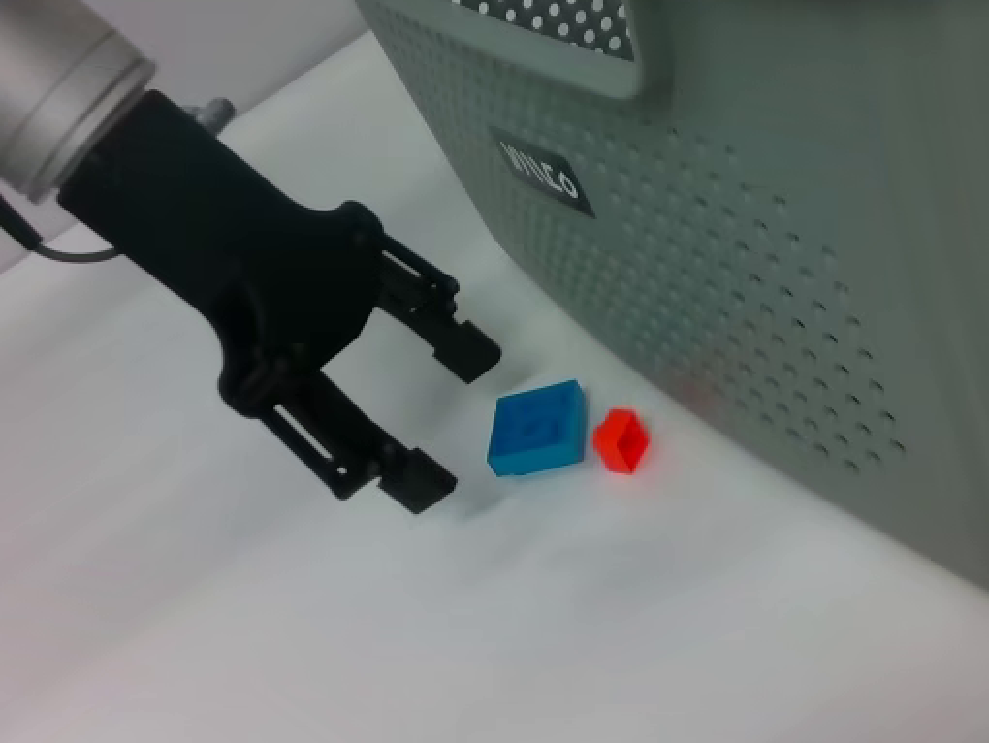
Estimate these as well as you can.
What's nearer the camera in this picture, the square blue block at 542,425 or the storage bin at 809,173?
the storage bin

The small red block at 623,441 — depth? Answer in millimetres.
383 millimetres

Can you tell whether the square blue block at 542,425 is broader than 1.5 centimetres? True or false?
true

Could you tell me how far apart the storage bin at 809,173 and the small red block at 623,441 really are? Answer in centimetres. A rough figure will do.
18 centimetres

